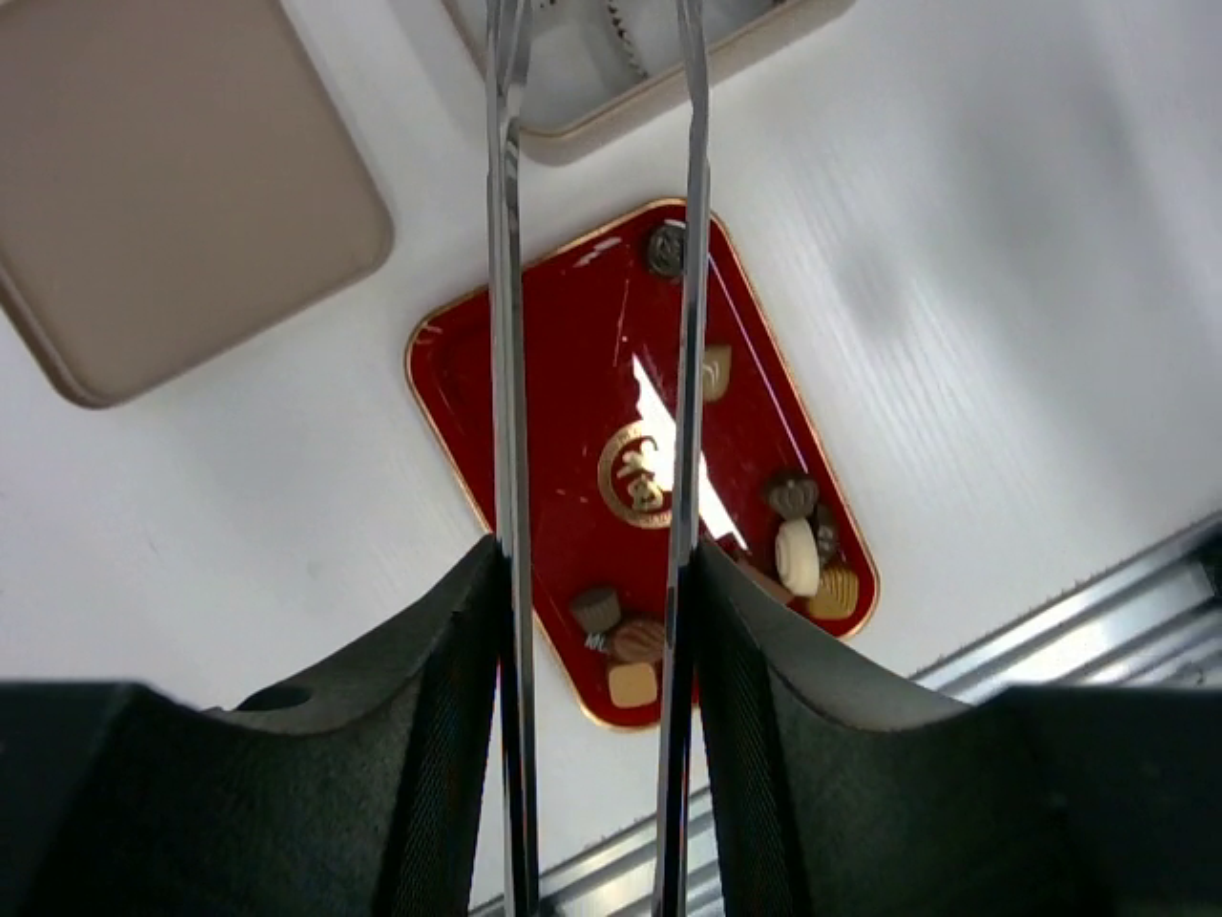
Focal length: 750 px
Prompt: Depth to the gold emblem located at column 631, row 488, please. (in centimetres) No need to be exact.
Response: Roughly 39 centimetres from the viewpoint.

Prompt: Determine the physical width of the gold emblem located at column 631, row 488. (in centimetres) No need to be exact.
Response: 3 centimetres, roughly.

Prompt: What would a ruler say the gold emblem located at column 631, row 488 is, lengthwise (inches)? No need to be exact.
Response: 2 inches, roughly.

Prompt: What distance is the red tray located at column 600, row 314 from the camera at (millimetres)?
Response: It's about 370 millimetres away.

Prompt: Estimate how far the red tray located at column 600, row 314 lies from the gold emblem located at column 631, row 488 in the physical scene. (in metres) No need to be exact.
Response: Looks like 0.09 metres.

